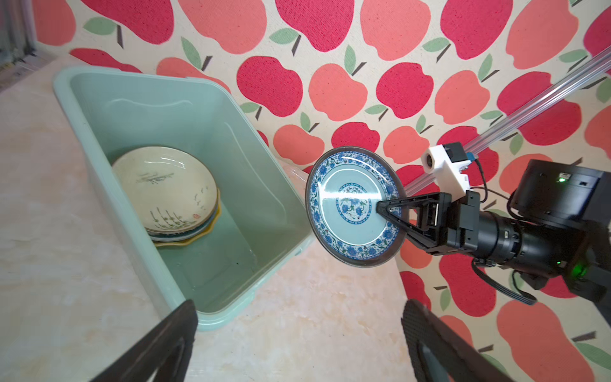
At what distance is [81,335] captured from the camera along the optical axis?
11.32 inches

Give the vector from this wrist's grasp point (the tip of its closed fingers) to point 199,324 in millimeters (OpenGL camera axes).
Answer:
(-100, -76, -118)

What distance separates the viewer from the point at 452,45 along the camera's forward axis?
1.834ft

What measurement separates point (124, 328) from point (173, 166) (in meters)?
0.265

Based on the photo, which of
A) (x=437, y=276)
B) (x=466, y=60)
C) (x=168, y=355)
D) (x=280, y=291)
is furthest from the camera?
(x=437, y=276)

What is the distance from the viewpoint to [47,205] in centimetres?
33.5

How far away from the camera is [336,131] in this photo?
72.1 cm

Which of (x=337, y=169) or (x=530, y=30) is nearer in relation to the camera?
(x=337, y=169)

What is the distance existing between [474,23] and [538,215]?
0.525 metres

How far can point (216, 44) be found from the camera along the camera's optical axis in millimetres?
508

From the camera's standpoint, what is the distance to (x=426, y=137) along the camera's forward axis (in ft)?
2.512

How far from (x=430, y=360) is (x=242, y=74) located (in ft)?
2.042

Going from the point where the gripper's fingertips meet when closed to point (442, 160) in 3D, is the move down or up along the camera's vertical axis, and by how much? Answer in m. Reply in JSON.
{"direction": "up", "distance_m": 0.086}

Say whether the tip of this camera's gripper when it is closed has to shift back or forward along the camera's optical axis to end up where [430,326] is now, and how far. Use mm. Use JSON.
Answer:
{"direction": "back", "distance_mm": 18}

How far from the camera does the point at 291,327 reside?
0.460 meters

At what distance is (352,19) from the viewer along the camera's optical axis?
0.501 m

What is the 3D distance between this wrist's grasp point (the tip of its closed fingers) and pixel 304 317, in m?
0.458

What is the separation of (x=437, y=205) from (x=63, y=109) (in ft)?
1.505

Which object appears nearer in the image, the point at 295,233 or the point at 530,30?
the point at 295,233

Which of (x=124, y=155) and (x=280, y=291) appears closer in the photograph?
(x=124, y=155)

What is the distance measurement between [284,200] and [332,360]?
0.356m

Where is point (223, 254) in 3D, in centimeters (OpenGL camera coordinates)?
(-16.4, -13.4, -45.6)

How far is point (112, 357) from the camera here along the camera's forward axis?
0.294 meters

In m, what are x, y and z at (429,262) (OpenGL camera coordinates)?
(0.482, -0.263, -0.799)

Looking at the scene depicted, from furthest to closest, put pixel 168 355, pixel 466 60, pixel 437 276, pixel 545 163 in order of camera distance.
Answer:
1. pixel 437 276
2. pixel 466 60
3. pixel 545 163
4. pixel 168 355

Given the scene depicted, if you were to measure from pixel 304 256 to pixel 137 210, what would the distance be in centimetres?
39.0

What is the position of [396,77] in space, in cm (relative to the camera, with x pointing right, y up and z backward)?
(27.4, 29.2, -60.9)
